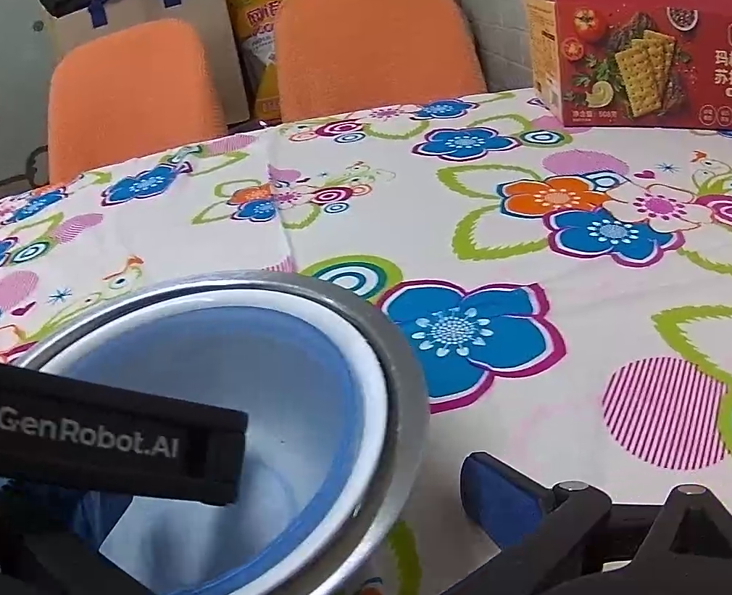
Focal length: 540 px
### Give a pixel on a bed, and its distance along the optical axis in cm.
Not visible

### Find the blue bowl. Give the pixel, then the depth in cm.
x=244, y=384, 15.3 cm

